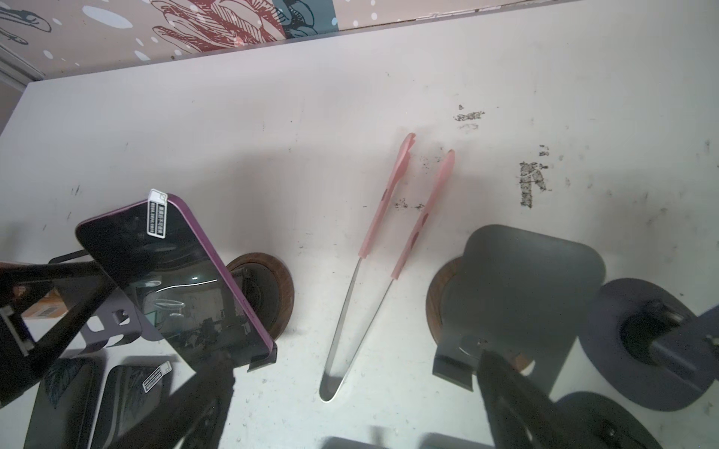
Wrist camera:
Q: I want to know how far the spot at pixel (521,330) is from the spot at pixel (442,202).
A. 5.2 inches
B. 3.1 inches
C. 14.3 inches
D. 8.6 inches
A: A.
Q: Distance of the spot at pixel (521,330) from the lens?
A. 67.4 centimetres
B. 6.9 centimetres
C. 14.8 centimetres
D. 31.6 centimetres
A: C.
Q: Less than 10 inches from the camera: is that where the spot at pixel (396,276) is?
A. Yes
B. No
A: A.
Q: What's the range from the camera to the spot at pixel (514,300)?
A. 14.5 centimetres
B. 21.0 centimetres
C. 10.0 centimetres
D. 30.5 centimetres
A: A.
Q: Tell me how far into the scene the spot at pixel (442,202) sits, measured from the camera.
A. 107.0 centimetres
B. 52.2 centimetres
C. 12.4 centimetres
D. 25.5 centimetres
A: D.
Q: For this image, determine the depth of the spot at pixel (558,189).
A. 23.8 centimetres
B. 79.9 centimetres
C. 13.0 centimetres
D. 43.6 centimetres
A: A.
